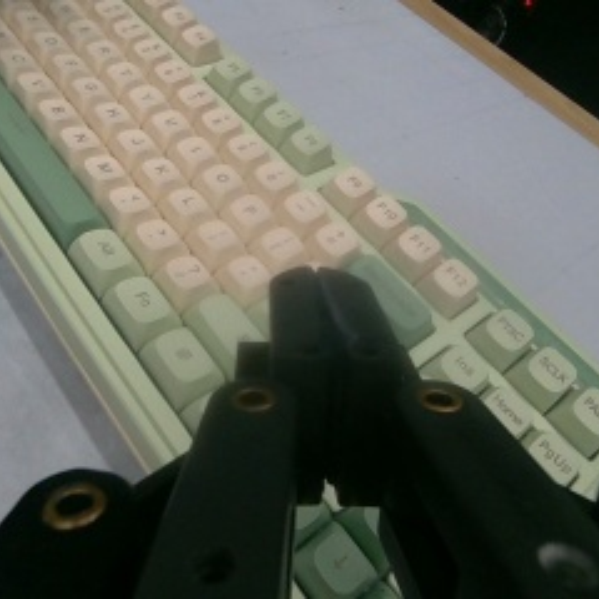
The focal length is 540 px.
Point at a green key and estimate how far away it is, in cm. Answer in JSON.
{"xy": [178, 363], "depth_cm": 16.1}
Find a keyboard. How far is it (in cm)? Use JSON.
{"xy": [163, 188], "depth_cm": 20.5}
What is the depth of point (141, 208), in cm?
19.4
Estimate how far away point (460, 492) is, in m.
0.057
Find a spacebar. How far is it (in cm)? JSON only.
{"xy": [56, 195], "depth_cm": 19.0}
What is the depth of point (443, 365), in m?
0.179
